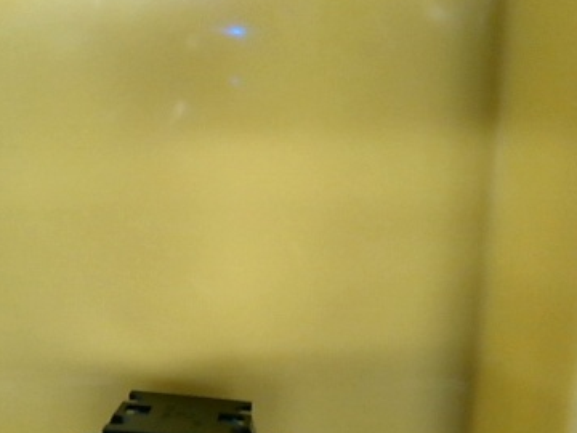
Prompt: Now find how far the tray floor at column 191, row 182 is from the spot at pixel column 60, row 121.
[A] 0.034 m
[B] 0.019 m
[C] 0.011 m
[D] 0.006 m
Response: A

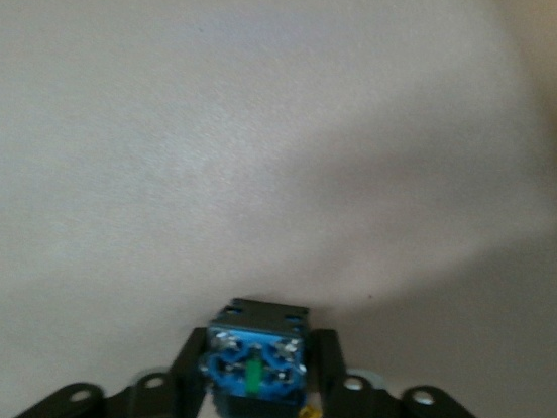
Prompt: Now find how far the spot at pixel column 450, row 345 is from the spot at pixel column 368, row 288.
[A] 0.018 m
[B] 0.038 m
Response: B

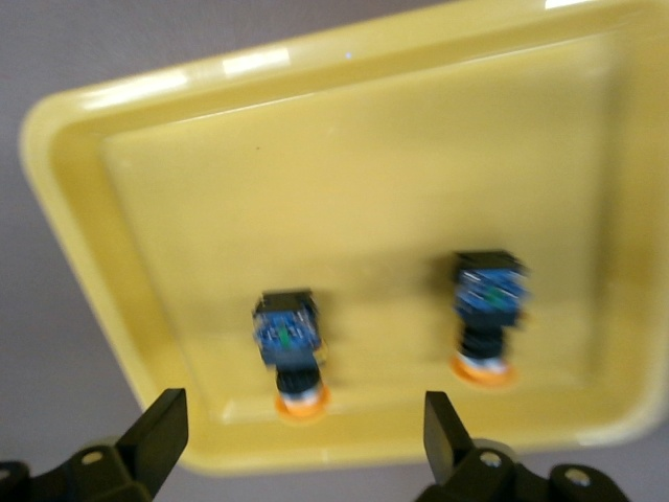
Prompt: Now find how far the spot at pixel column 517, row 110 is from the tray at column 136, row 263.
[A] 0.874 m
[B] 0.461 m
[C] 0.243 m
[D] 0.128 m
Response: C

